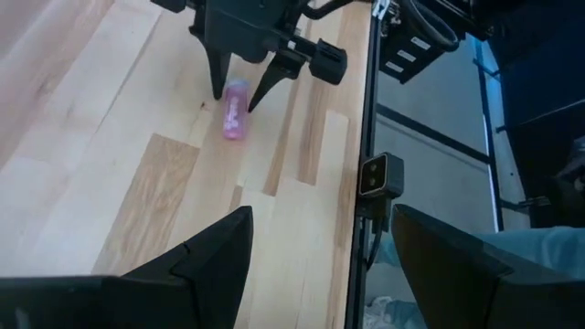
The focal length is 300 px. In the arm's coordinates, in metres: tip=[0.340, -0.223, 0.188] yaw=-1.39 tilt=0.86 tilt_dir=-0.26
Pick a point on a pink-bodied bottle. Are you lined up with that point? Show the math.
Pink-bodied bottle: at (236, 91)
Spot straight below the gripper: (215, 263)
Gap right in the image ~ 0.002 m
Gap up in the image ~ 0.184 m
Image right, in the arm's axes = (cos(yaw), sin(yaw)) = (cos(-1.39), sin(-1.39)) = (0.180, -0.984)
Image up, in the arm's axes = (-sin(yaw), cos(yaw)) = (0.984, 0.180)
Move = gap right * image right + gap up * image up = 0.002 * (0.180, -0.984) + 0.184 * (0.984, 0.180) = (0.181, 0.031) m
Target = tip + move = (0.340, -0.223) + (0.181, 0.031) = (0.521, -0.192) m
Distance to move = sqrt(0.181**2 + 0.031**2) = 0.184 m
Lined up (within 0.02 m)? 0.184 >= 0.02, so no
